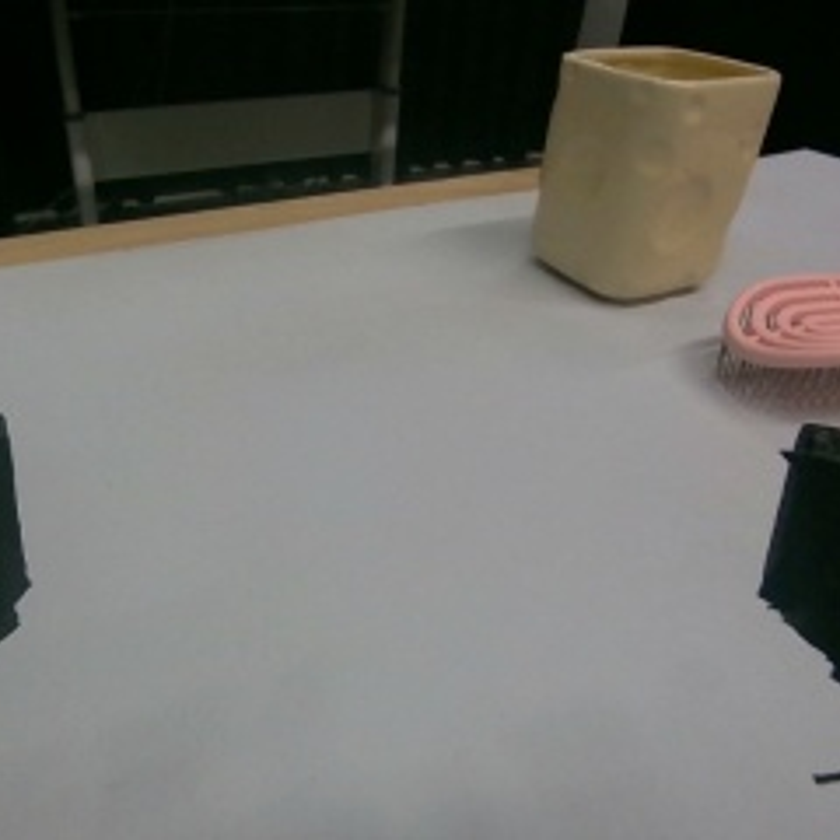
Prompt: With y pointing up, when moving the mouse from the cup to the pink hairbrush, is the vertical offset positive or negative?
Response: negative

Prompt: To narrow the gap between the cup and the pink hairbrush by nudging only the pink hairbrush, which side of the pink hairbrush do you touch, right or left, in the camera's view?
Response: right

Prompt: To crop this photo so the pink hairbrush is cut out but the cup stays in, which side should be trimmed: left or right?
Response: right

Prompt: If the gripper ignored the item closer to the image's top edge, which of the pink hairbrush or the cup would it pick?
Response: the pink hairbrush

